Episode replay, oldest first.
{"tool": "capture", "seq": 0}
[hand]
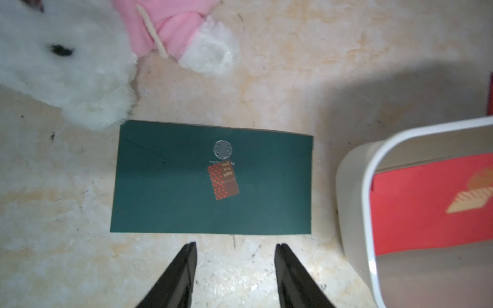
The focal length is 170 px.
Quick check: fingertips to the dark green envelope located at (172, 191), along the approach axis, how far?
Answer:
8.8 cm ahead.
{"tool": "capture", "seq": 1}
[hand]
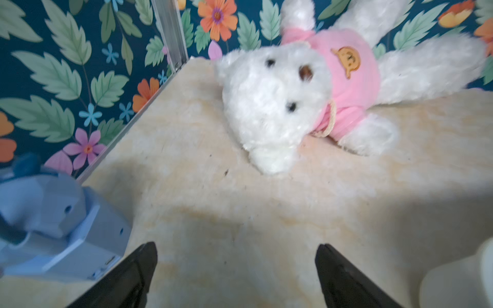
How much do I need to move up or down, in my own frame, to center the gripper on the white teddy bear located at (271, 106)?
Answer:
I'd say 5.0 cm up.
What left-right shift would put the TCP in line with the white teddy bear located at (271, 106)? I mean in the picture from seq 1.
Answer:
Something like 3.3 cm to the right.
